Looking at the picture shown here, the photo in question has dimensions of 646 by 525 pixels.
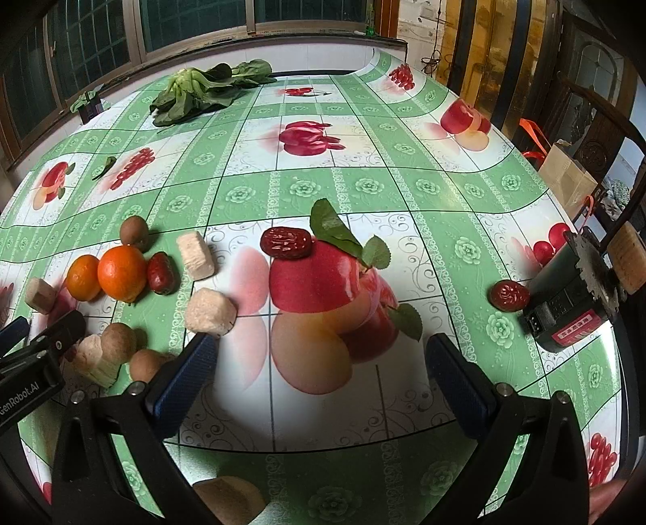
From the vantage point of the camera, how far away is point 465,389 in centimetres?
6.8

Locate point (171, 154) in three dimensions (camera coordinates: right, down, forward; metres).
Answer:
(-0.162, -0.122, 0.216)

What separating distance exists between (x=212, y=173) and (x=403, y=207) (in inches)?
6.15

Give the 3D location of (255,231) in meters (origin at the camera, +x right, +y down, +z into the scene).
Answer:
(-0.040, -0.022, 0.150)

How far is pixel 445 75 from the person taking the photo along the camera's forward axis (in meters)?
0.893

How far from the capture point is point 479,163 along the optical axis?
202 mm

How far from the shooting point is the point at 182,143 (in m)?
0.232

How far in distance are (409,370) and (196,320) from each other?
0.327 ft

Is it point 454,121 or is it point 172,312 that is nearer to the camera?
point 172,312

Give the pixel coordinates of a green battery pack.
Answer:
[565, 299]

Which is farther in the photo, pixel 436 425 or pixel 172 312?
pixel 172 312

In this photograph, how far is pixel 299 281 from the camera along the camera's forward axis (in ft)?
0.423

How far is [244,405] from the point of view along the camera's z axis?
0.092m

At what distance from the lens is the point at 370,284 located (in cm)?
12.8

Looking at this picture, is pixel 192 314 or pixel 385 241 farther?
pixel 385 241

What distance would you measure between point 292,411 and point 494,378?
101 millimetres

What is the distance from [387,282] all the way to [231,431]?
4.18 inches

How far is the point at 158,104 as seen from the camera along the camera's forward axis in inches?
10.69
